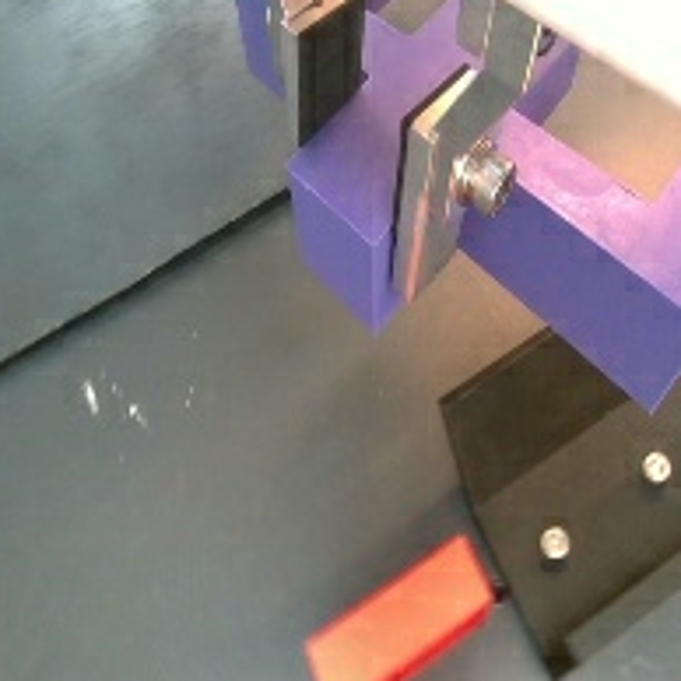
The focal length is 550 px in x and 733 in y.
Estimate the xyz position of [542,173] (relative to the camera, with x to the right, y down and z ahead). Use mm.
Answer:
(52, -33, 142)

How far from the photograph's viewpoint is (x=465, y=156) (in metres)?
0.120

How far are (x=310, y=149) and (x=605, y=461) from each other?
0.171 metres

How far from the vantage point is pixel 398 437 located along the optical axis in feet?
0.870

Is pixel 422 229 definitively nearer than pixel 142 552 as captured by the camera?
Yes

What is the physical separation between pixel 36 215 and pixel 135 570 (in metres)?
0.158

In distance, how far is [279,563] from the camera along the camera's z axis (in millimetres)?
249

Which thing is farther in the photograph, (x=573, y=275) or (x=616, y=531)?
(x=616, y=531)

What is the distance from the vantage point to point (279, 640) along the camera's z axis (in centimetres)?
23.7

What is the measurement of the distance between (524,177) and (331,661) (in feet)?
0.470

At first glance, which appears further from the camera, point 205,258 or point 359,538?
point 205,258

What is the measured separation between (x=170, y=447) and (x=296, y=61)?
18.7cm

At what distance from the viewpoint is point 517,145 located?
146 millimetres

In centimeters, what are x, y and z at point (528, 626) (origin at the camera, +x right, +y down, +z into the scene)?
(7.5, 8.5, 22.1)

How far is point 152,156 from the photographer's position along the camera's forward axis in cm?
31.0

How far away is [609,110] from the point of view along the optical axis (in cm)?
32.7

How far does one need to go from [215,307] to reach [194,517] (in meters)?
0.091

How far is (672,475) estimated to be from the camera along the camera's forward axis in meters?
0.233

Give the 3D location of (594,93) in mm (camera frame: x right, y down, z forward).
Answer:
(156, -114, 334)

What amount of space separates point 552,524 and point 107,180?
26.5 centimetres

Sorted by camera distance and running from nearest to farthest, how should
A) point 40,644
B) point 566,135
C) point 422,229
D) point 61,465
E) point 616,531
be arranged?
point 422,229 → point 616,531 → point 40,644 → point 61,465 → point 566,135

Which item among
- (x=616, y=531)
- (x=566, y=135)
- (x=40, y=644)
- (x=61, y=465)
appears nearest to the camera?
(x=616, y=531)

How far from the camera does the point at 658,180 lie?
0.302 m
